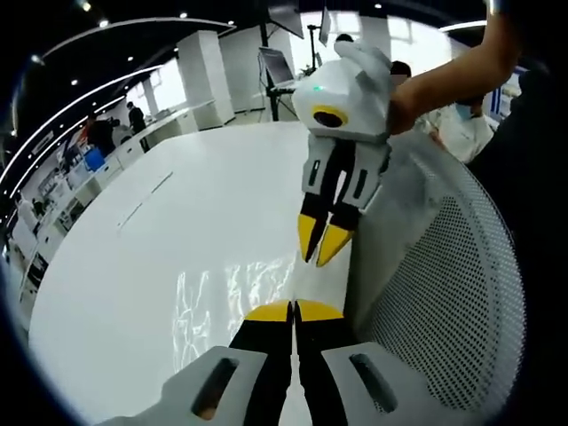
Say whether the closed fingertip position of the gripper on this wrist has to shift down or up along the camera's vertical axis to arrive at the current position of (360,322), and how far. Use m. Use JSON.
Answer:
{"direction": "down", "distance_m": 0.081}

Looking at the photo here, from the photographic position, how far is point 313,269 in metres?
0.25

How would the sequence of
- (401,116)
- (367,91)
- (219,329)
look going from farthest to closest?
(219,329) → (401,116) → (367,91)

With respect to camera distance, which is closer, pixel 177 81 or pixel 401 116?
pixel 401 116

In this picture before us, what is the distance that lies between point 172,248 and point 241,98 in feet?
17.36

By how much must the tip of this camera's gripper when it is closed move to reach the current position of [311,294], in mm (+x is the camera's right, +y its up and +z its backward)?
(30, -51, -98)

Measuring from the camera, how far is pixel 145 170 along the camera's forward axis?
656mm

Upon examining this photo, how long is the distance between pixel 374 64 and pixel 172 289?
36.4cm

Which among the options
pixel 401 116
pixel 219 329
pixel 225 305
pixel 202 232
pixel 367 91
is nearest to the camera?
pixel 367 91

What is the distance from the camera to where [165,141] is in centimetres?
99.5

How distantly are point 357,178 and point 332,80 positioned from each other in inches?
3.47

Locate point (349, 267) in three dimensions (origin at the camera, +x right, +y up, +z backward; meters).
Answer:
(0.087, -0.078, -0.257)

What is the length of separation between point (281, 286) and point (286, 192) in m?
0.20

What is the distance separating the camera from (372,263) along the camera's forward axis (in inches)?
9.51

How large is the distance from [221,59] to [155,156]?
14.793 ft

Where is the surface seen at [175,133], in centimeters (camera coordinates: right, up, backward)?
(-199.2, 140.0, -262.5)

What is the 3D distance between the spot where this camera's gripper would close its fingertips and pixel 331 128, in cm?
13.0

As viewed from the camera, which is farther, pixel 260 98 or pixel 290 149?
pixel 260 98

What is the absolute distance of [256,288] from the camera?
0.24 metres

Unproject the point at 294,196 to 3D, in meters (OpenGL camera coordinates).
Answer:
(0.009, 0.034, -0.370)

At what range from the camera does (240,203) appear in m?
0.38

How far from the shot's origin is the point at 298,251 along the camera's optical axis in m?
0.27

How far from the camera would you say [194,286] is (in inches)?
9.54

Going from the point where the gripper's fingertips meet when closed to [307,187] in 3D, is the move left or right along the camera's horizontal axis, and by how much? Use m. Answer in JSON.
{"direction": "right", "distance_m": 0.020}

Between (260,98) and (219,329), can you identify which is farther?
(260,98)

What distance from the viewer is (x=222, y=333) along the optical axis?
0.622ft

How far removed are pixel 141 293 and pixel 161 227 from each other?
0.541 feet
